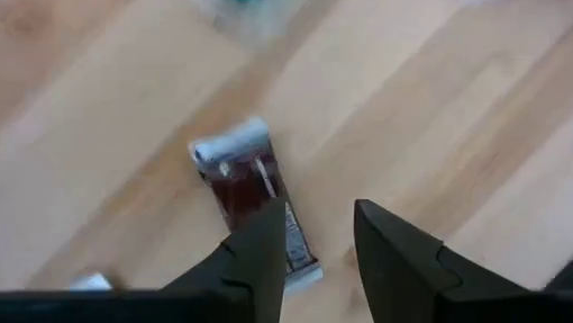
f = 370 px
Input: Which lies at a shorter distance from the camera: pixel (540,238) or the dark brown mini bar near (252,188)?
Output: the dark brown mini bar near (252,188)
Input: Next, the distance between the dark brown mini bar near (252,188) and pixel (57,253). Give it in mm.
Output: 81 millimetres
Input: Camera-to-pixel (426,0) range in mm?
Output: 148 millimetres
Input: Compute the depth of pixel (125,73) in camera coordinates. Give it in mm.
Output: 135 millimetres
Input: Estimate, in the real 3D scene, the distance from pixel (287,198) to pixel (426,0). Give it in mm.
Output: 101 millimetres
